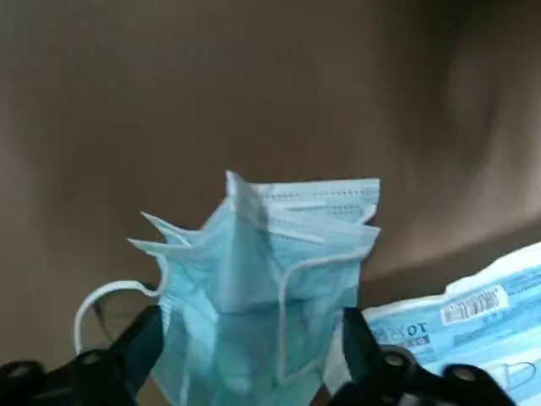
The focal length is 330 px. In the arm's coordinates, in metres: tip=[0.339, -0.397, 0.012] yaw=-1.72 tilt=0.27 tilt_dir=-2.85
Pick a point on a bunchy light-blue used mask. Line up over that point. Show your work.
Bunchy light-blue used mask: at (258, 283)
Spot straight below the gripper: (254, 314)
Offset right in the image ≈ 0.002 m
Offset up in the image ≈ 0.022 m
Image right, in the arm's axes = (cos(yaw), sin(yaw)) = (cos(-1.72), sin(-1.72)) = (-0.149, -0.989)
Image up, in the arm's axes = (-sin(yaw), cos(yaw)) = (0.989, -0.149)
Move = offset right × image right + offset up × image up = 0.002 × (-0.149, -0.989) + 0.022 × (0.989, -0.149) = (0.021, -0.005) m
Goal = tip + move = (0.339, -0.397) + (0.021, -0.005) = (0.360, -0.402) m
Distance to move = √(0.021² + (-0.005)²) = 0.022 m
Lined up to begin with (within 0.02 m)? 0.022 ≥ 0.02, so no
